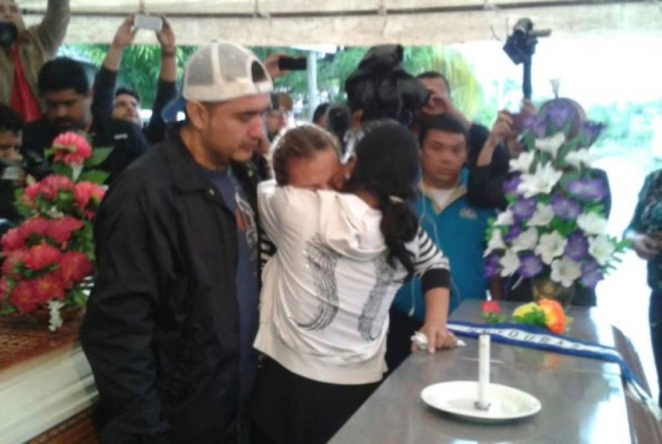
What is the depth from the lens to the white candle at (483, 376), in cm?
159.1
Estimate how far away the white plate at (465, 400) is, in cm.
161.1
